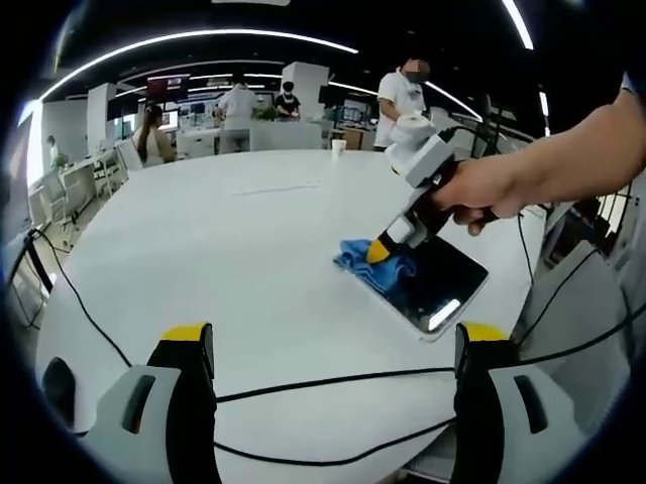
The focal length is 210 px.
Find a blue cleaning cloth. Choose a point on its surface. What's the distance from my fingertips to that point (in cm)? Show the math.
Where the fingertips would meet: at (326, 322), depth ≈ 12.4 cm
Blue cleaning cloth: at (385, 274), depth ≈ 28.2 cm
Ahead = object depth − fingertip depth = 28.2 − 12.4 = 15.8 cm
Right of the fingertips ≈ 7.6 cm
Down from the fingertips ≈ -0.3 cm
Total distance = √(ahead² + right² + down²) = √(15.8² + 7.6² + (-0.3)²) = 17.5 cm
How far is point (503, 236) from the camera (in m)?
0.50
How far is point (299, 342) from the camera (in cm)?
21.0
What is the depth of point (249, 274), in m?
0.29
